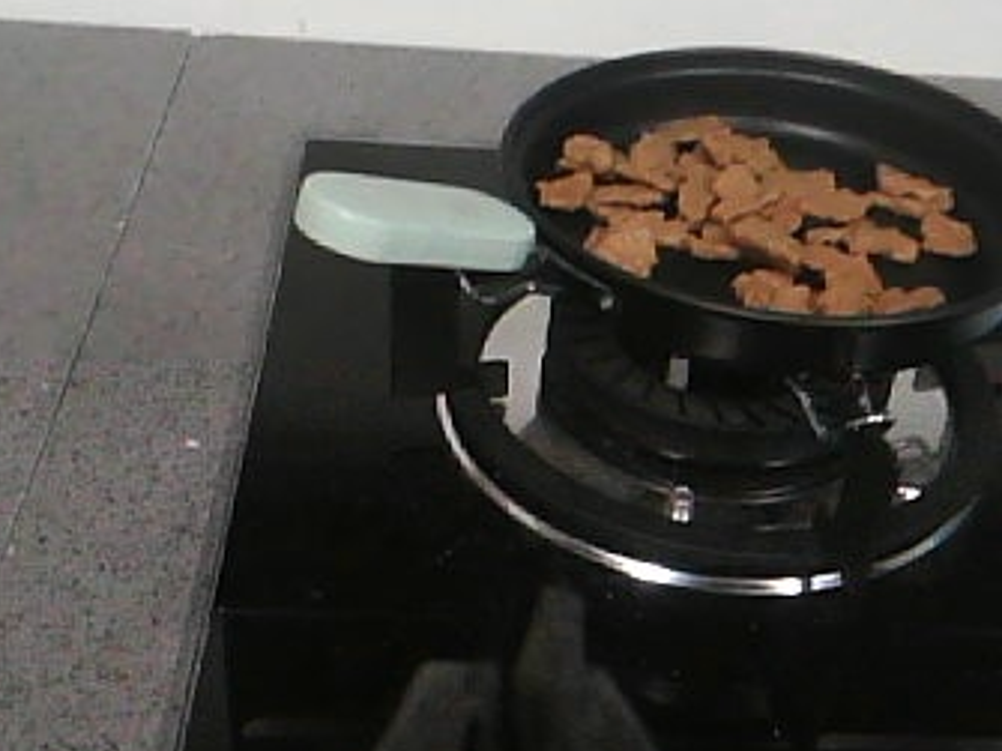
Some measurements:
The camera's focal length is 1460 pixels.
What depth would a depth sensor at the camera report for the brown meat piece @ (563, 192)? 0.440 m
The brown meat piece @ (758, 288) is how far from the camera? 0.411 m
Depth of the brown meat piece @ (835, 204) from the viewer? 0.448 m
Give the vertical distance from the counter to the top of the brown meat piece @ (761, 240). 0.079 m
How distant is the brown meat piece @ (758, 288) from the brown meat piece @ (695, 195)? 0.046 m
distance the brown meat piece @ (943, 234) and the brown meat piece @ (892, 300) 0.048 m
